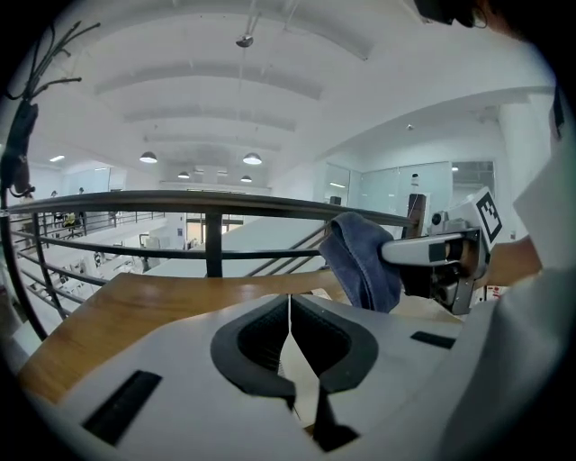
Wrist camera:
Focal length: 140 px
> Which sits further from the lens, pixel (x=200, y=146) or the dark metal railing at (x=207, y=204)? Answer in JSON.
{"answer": "pixel (x=200, y=146)"}
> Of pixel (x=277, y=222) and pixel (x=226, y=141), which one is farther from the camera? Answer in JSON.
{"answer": "pixel (x=226, y=141)"}
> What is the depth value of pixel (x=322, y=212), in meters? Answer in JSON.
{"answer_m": 0.6}
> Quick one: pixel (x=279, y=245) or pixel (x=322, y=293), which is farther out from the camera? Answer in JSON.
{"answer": "pixel (x=279, y=245)"}
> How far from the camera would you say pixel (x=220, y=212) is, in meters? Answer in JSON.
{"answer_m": 0.4}
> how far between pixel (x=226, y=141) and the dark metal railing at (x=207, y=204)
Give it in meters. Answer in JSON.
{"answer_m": 6.1}
